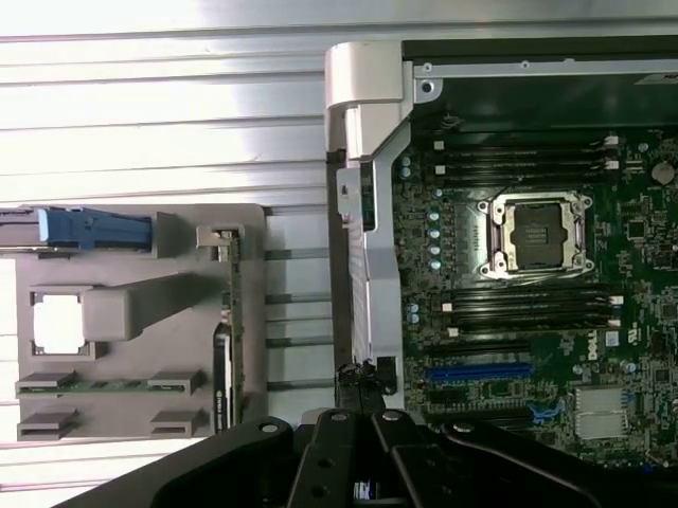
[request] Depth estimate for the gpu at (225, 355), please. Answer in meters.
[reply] 0.296m or so.
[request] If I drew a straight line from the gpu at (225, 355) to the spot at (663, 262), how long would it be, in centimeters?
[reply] 38.1cm
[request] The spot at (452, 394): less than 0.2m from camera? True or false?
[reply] False
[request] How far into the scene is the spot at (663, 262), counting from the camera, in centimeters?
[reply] Estimated at 36.5cm.
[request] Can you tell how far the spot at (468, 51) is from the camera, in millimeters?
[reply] Estimated at 206mm.
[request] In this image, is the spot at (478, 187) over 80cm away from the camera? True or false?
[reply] False
